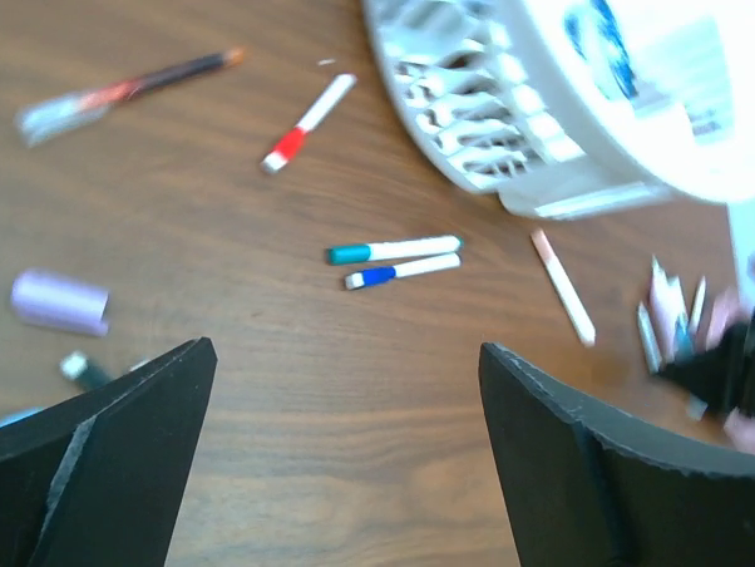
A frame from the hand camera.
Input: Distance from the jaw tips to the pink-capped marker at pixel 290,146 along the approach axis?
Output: approx. 204 mm
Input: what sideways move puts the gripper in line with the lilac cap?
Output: 145 mm to the left
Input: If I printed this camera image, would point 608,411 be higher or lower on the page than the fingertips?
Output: lower
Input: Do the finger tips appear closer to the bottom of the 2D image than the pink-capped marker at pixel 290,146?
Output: yes
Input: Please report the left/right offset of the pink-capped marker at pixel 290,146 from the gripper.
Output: 46 mm to the left
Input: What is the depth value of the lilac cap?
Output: approx. 234 mm
